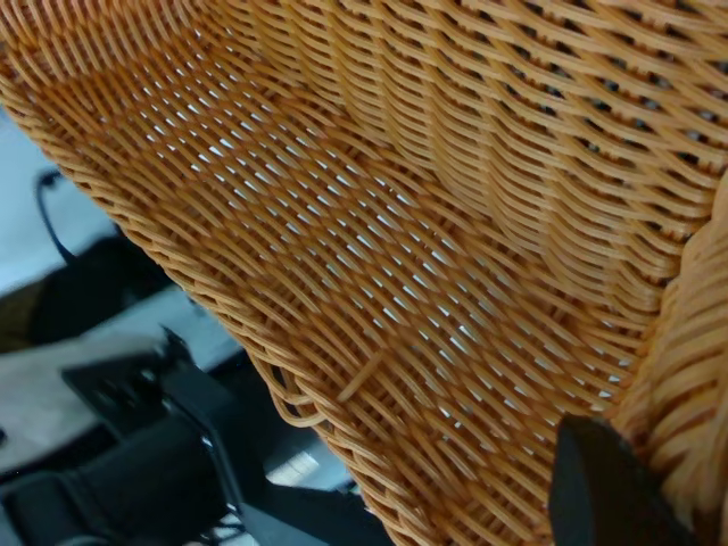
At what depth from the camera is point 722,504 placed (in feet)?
0.308

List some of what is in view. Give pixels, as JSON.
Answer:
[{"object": "brown weave", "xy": [399, 228]}, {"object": "cable", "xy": [47, 214]}]
